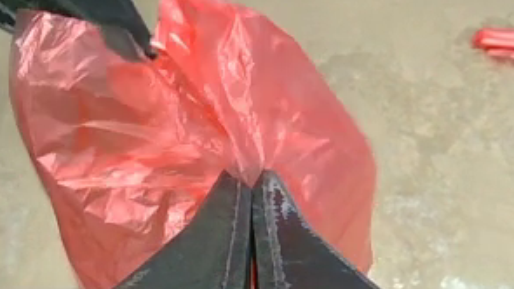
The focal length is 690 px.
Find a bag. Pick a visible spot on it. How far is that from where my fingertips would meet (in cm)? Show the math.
Where the fingertips would meet: pixel (252, 183), depth ≈ 14.9 cm
Bag: pixel (131, 141), depth ≈ 14.8 cm
Forward = object depth - fingertip depth = 14.8 - 14.9 = -0.1 cm
Right of the fingertips ≈ -2.6 cm
Down from the fingertips ≈ -0.9 cm
Total distance = √(forward² + right² + down²) = √((-0.1)² + (-2.6)² + (-0.9)²) = 2.8 cm
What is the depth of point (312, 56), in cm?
66.0
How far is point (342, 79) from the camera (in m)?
0.639
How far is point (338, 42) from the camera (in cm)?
66.8
